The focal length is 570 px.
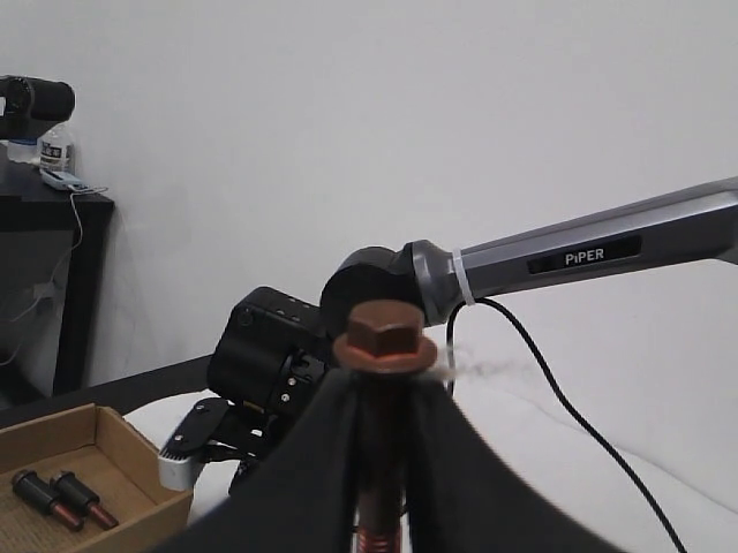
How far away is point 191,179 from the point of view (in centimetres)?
111.6

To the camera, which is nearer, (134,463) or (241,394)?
(241,394)

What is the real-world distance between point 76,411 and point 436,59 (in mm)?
582

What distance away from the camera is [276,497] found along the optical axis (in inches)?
2.82

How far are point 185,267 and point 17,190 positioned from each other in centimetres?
39.7

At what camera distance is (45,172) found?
1374mm

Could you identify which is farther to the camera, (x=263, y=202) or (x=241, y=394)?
(x=263, y=202)

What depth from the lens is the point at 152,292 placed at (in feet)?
4.142

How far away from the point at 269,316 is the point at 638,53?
478mm

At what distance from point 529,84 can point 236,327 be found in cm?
47.2

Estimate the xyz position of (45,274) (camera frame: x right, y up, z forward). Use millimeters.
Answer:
(-749, -53, 1327)

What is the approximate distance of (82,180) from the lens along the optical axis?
4.538ft

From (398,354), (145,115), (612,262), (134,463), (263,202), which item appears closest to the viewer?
(398,354)

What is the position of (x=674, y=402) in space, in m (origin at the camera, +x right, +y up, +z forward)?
(0.352, -0.175, 0.665)

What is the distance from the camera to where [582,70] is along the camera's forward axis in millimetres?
638

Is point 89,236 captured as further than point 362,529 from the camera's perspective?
Yes

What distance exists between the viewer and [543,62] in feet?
2.176

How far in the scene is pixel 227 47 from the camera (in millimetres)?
996

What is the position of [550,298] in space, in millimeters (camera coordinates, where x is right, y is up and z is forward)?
(231, -60, 729)

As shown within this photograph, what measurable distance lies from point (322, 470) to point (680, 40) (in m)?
0.634

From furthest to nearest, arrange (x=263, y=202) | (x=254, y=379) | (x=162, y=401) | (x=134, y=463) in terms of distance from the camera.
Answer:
1. (x=263, y=202)
2. (x=162, y=401)
3. (x=134, y=463)
4. (x=254, y=379)

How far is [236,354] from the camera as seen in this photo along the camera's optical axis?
0.392 metres

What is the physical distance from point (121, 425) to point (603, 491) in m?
0.519
